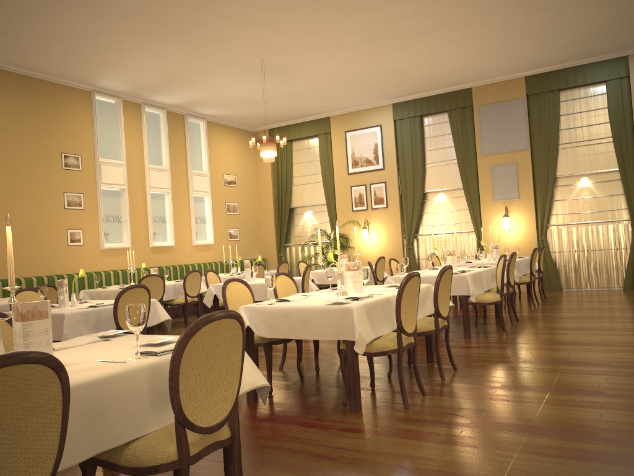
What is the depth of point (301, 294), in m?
4.88
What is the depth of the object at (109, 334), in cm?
308.0
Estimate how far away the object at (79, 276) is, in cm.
556.3
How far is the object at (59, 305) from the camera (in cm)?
570.4
